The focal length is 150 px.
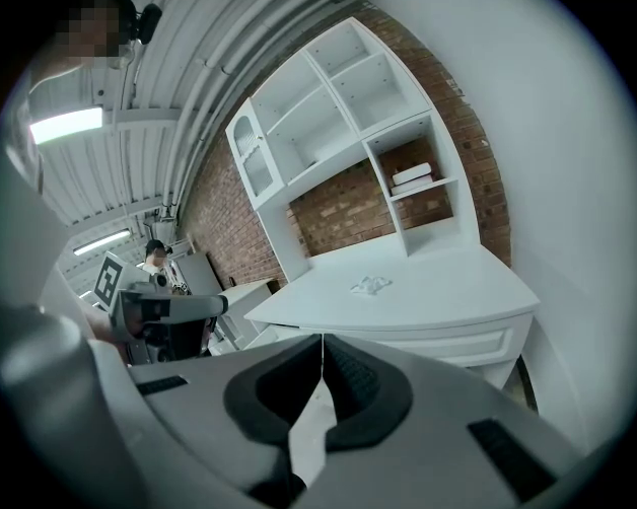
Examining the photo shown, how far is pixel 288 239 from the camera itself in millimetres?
1049

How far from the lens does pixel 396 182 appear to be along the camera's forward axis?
533mm

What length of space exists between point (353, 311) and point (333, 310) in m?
0.07

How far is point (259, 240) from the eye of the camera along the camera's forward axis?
1.49 metres

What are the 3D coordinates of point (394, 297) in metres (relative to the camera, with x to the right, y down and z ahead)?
(0.204, 0.116, 0.377)

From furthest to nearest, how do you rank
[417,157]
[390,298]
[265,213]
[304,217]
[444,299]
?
[304,217] → [265,213] → [417,157] → [390,298] → [444,299]

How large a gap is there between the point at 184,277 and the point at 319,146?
8.623 ft

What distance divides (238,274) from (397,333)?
211.6 centimetres

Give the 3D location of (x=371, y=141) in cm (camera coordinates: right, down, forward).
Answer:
(19.9, -43.1, 48.7)

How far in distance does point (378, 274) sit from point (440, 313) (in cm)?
30.7

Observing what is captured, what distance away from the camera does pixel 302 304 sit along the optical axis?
1.907ft

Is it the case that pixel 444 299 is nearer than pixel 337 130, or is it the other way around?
pixel 444 299

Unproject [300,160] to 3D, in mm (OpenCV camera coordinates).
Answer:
(-112, -586, 868)

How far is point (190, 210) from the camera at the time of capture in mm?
2295

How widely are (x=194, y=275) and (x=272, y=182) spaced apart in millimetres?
2352

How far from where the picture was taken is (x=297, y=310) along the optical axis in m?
0.55

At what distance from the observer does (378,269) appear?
1.956ft

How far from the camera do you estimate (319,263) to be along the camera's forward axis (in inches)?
42.90

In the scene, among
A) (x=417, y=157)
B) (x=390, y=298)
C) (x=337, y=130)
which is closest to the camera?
(x=390, y=298)

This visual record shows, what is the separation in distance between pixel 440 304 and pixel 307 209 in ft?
3.21

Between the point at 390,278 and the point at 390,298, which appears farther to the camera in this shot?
the point at 390,278

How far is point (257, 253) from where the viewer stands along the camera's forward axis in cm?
157.9

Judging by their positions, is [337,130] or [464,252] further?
[337,130]
